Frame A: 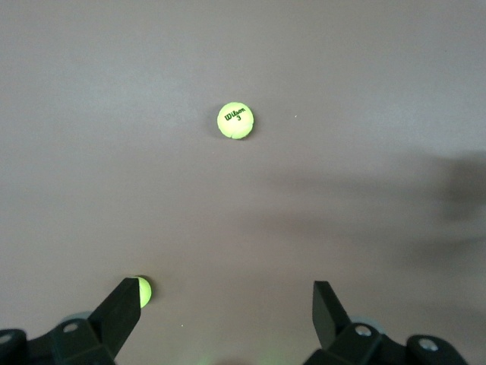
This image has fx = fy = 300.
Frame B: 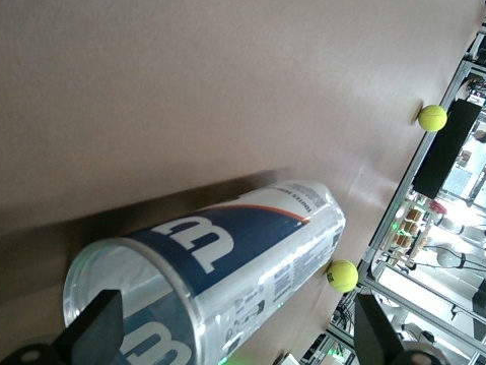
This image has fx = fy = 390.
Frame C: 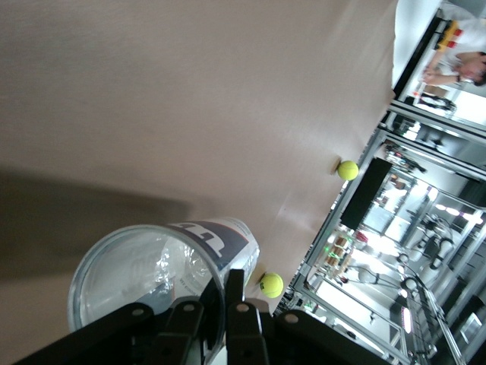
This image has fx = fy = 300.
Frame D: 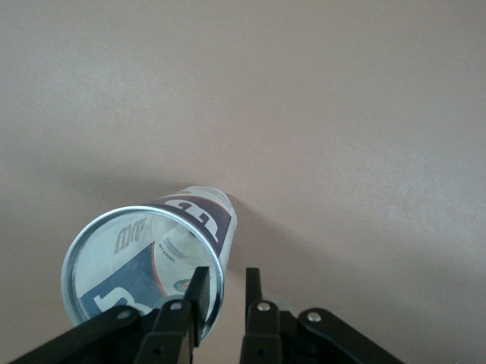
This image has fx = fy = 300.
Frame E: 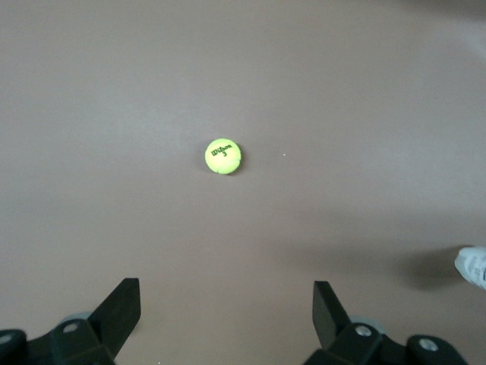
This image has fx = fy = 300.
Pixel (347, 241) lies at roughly 24.1 in from the camera.
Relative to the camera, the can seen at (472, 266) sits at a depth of 21.8 in.
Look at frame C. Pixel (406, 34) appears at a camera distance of 35.7 in.
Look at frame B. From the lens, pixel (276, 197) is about 9.5 in away.
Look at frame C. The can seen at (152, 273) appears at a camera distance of 8.2 in.
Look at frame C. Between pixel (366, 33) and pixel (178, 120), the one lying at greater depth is pixel (366, 33).
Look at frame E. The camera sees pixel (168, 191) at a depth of 24.5 in.
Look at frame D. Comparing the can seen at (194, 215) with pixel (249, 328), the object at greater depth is the can seen at (194, 215).
